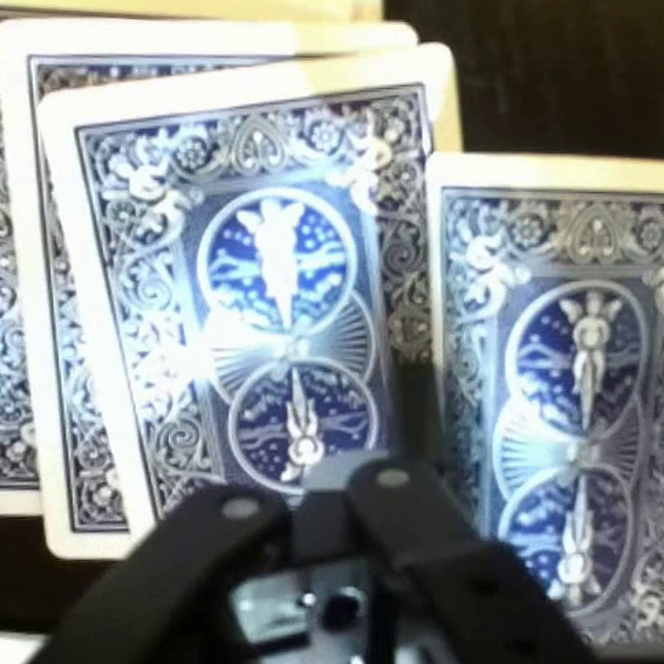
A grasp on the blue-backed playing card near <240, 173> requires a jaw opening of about 6 cm.
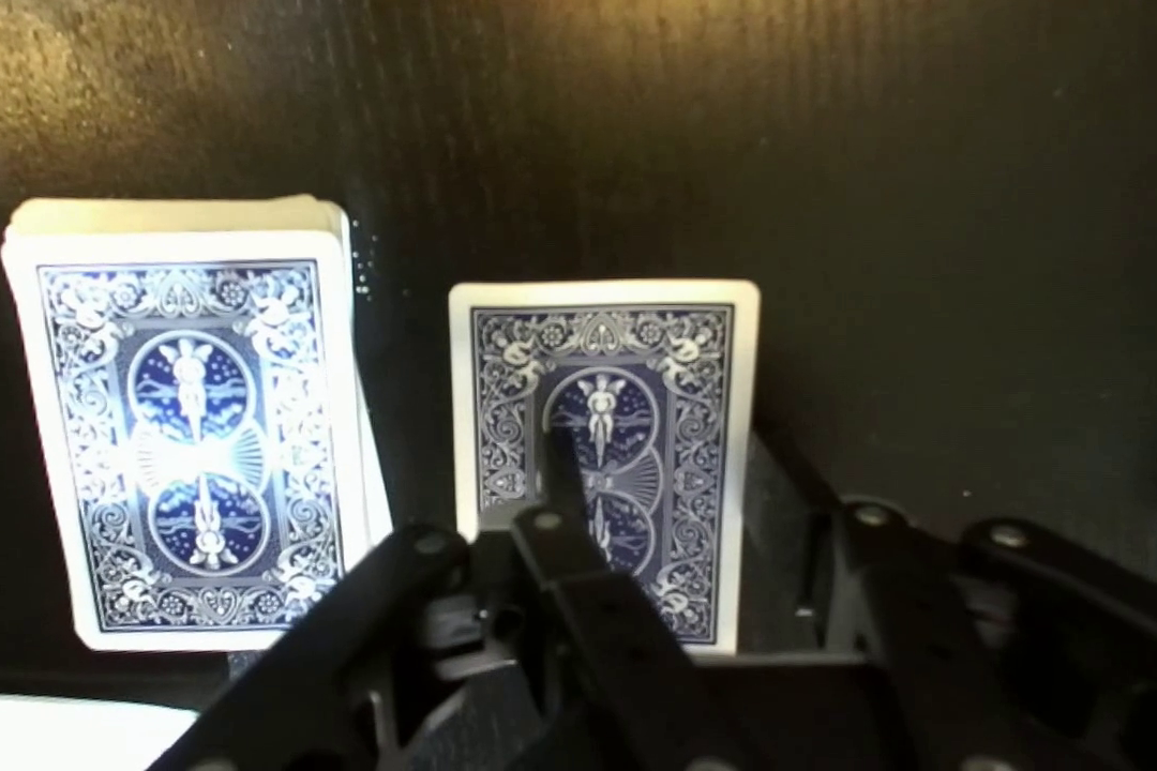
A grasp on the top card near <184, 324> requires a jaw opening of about 7 cm.
